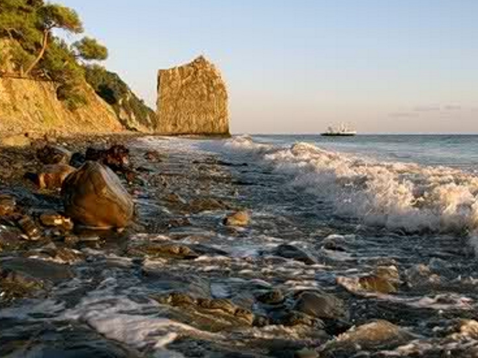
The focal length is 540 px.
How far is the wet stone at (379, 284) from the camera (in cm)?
563.3
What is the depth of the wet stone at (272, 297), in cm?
505.5
